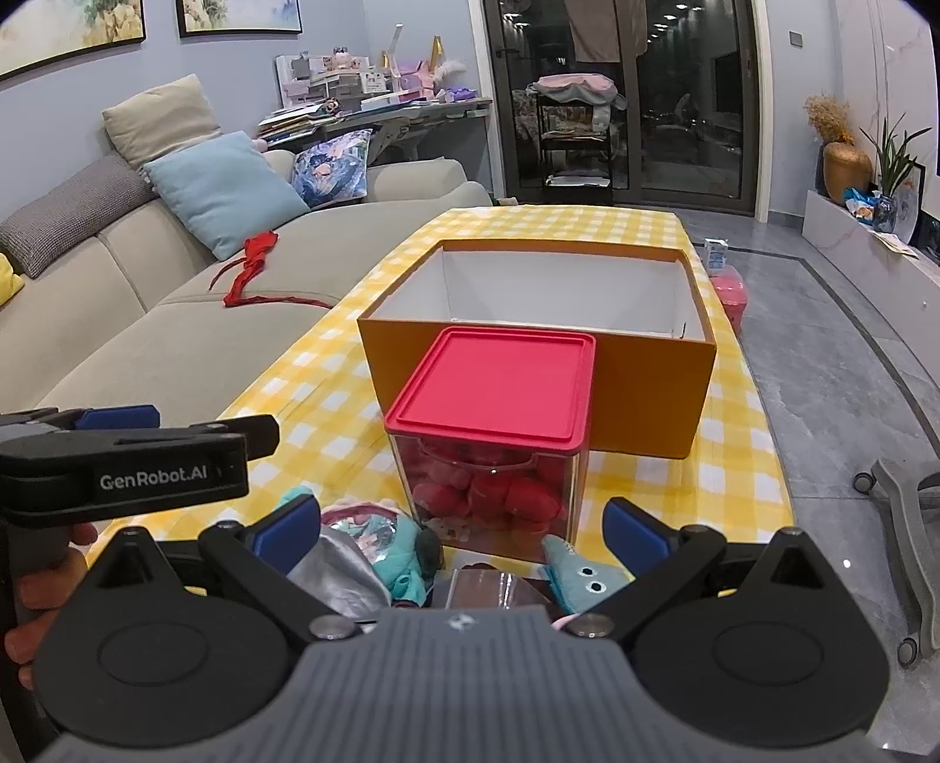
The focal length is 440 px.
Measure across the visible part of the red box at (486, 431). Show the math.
Real size ~ 16.1 cm
Opposite edges: (478, 551), (493, 328)
Size in the image = sqrt((493 - 478)**2 + (551 - 328)**2) = 224 px
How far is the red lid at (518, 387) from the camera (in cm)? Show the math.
Real size ~ 11.6 cm
Opposite edges: (411, 375), (590, 395)
Size in the image = sqrt((590 - 411)**2 + (395 - 375)**2) = 180 px
Depth = focal length * real size / size in the image = 440 * 11.6 / 180 = 28.4 cm
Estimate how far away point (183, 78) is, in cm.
100.1
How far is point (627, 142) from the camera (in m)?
2.215
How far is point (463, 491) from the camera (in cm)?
27.2
